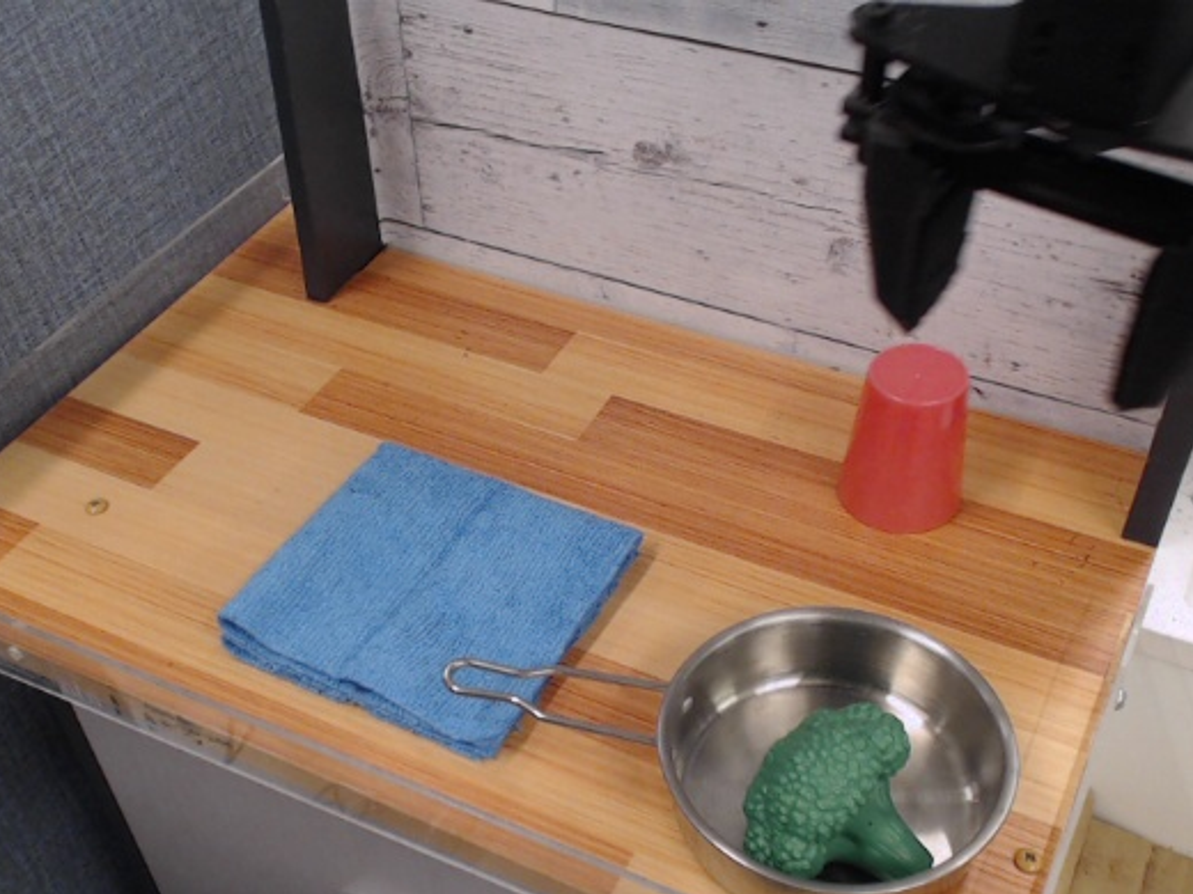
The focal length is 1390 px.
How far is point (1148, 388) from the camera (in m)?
0.29
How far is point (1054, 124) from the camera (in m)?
0.26
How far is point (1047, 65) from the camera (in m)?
0.26
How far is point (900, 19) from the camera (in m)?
0.28
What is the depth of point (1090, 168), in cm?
27.8
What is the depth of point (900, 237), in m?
0.30
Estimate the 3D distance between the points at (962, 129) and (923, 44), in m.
0.02
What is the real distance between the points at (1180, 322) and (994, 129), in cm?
5.5
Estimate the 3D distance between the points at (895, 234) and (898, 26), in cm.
4.3
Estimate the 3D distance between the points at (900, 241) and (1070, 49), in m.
0.06
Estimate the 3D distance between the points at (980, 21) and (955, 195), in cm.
4.1
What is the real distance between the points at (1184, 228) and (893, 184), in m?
0.06
